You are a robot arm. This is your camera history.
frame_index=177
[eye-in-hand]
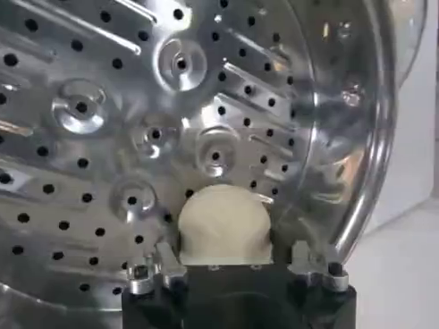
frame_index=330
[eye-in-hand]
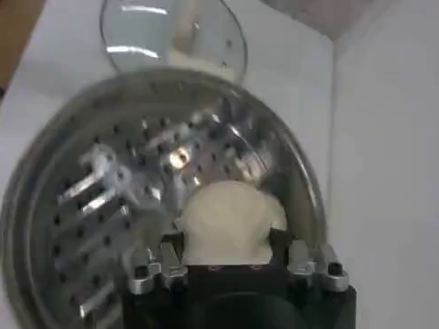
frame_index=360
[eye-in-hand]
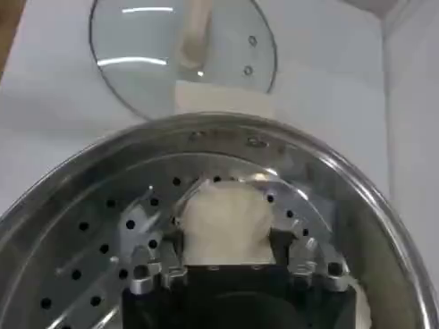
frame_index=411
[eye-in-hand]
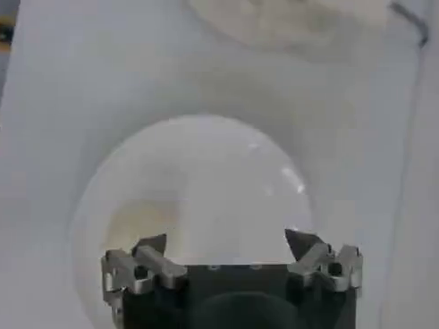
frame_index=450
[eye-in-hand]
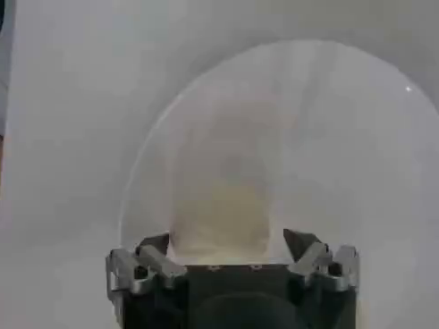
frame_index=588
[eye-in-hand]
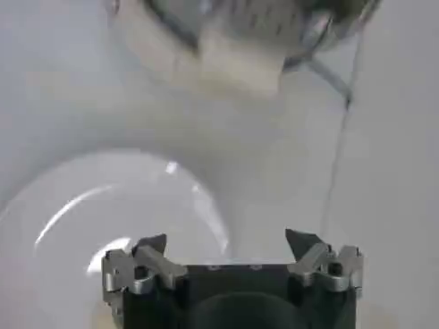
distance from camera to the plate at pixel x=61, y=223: 36 centimetres.
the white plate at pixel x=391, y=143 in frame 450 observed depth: 26 centimetres.
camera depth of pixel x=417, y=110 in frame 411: 50 centimetres.
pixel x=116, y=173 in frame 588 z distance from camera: 38 centimetres.
